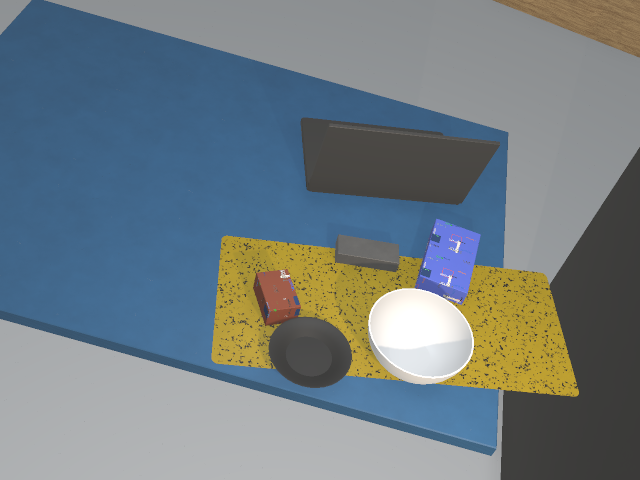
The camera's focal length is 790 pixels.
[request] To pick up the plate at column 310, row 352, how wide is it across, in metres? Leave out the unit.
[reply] 0.14
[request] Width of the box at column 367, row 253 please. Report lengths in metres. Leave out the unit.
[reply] 0.05
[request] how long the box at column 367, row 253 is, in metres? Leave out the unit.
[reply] 0.13
